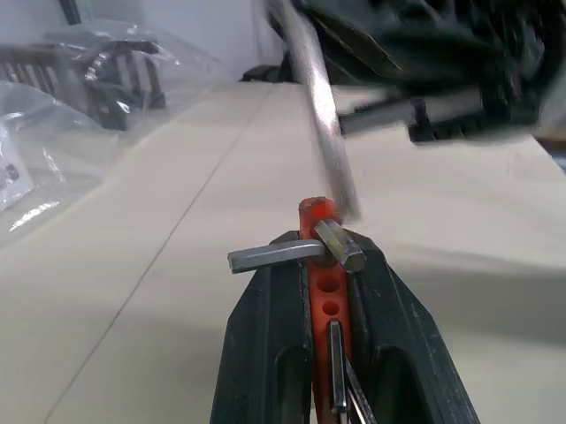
**Depth to the hex key holder at [325, 291], please. Give it in cm. Just the number.**
7.2

**How much farther off is the surface at [125, 144] than the surface at [406, 290]? Give it in cm. Just the number.**
36.6

**Is the surface at [275, 262] in excess of 13 cm from the lens? Answer yes or no.**
No

**Can you see whether the surface at [475, 91] or the surface at [51, 80] is farther from the camera?**
surface at [51, 80]

